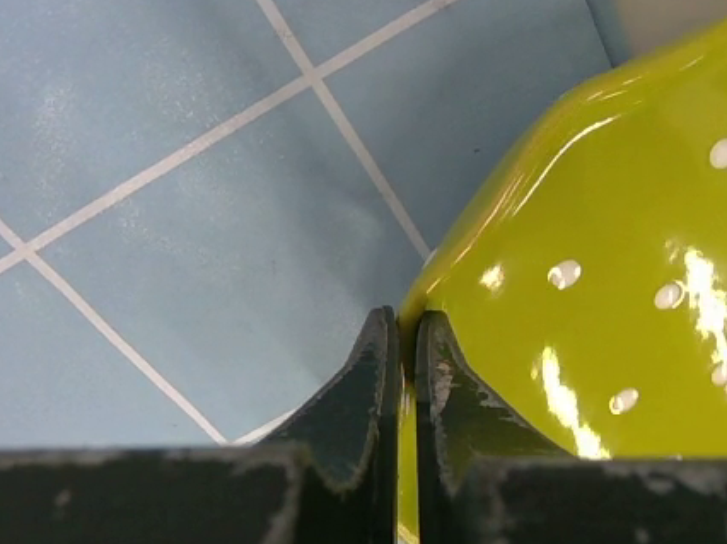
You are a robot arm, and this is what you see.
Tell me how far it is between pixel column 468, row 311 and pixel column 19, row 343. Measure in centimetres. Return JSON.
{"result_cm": 11.8}
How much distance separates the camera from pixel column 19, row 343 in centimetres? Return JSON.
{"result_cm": 18.3}
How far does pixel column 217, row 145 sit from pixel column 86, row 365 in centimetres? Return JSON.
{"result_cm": 7.4}
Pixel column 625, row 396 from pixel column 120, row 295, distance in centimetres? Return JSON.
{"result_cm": 14.0}
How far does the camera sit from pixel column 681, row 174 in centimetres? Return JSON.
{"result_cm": 15.4}
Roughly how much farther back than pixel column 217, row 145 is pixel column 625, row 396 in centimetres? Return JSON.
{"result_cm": 2.7}
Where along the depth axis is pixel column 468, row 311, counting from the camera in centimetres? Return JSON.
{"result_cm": 16.0}
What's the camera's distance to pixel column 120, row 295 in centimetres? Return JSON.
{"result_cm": 17.8}
